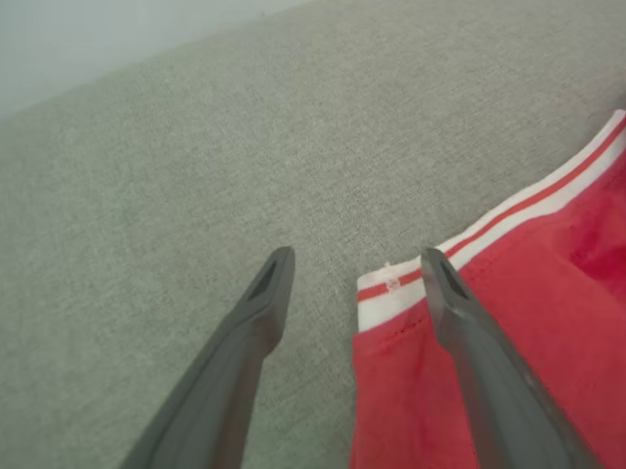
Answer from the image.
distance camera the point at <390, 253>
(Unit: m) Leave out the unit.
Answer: 0.121
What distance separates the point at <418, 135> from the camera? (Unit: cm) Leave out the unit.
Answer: 15.0
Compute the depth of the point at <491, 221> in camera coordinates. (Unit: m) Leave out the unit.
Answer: 0.124
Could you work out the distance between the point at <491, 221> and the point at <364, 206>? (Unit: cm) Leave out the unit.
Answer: 5.4
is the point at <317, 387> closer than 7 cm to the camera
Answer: no
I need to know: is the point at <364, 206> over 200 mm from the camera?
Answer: no
